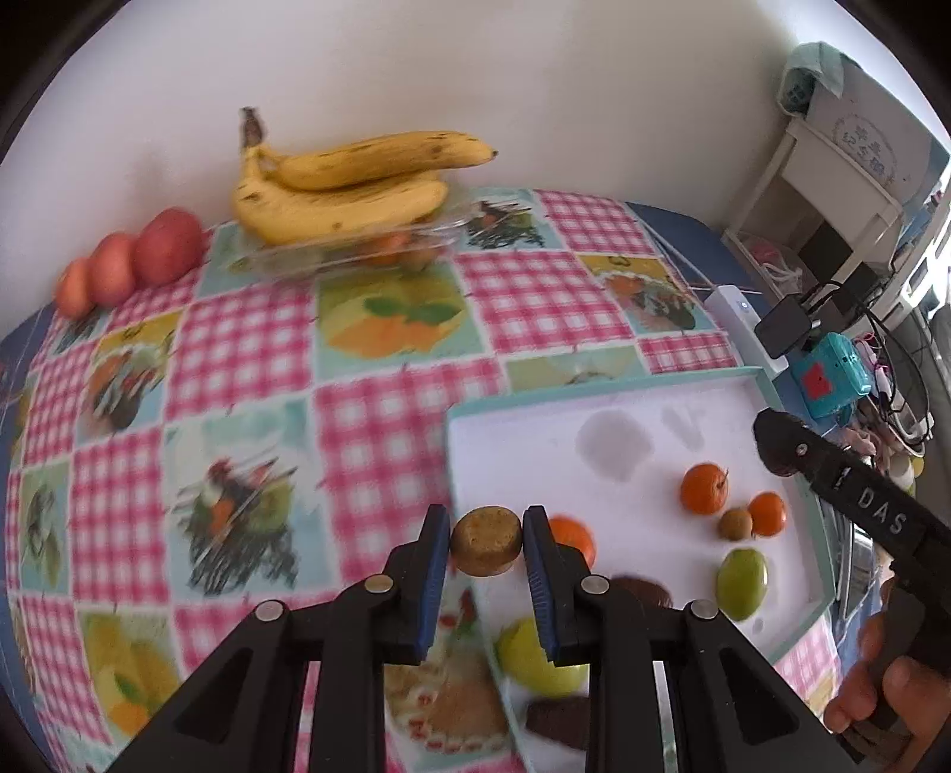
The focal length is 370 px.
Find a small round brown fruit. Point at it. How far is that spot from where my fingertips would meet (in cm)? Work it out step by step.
Where the fingertips would meet: at (480, 513), depth ~ 13.1 cm
Small round brown fruit: at (486, 540), depth ~ 11.1 cm
Ahead = object depth - fingertip depth = 11.1 - 13.1 = -2.0 cm
Right of the fingertips ~ 0.2 cm
Down from the fingertips ~ 0.4 cm
Total distance = sqrt(ahead**2 + right**2 + down**2) = sqrt((-2.0)**2 + 0.2**2 + 0.4**2) = 2.0 cm
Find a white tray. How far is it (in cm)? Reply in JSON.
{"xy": [607, 393], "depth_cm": 23.5}
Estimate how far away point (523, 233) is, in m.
0.337
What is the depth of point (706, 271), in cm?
38.4
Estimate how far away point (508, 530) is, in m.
0.114
